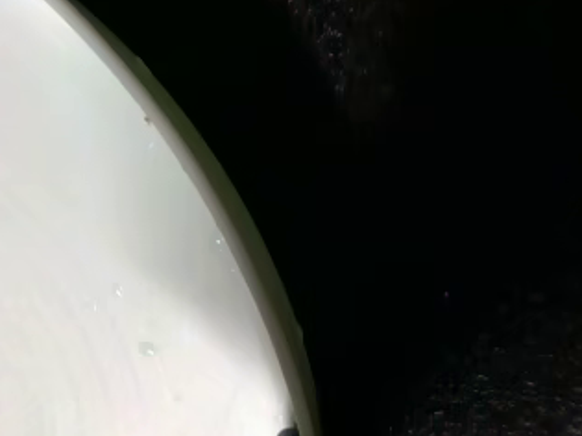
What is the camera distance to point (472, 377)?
89mm

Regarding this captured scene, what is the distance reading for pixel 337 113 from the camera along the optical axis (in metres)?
0.083

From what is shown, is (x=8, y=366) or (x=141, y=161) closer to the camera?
(x=141, y=161)

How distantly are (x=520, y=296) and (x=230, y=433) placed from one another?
5.5cm

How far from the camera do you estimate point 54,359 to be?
0.379 ft

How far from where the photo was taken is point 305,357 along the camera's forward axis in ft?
0.303

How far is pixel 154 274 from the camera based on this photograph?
0.330ft

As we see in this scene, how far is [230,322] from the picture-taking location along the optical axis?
0.319 feet

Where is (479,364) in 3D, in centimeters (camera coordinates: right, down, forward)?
(2.8, 2.2, 8.8)

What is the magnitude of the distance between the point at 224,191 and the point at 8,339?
60mm

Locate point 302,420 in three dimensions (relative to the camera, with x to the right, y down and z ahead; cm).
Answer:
(0.2, 3.0, 8.8)

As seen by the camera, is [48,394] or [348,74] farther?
[48,394]

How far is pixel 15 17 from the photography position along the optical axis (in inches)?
3.79

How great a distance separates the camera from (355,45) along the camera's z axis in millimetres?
81

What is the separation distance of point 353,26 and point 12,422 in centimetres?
10.6

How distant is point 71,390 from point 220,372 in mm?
35

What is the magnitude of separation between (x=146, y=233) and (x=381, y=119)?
0.043 metres

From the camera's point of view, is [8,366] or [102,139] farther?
[8,366]

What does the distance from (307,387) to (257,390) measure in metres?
0.012

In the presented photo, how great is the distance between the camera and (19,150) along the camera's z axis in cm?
10.4

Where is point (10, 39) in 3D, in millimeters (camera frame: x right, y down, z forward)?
(-44, -28, 98)
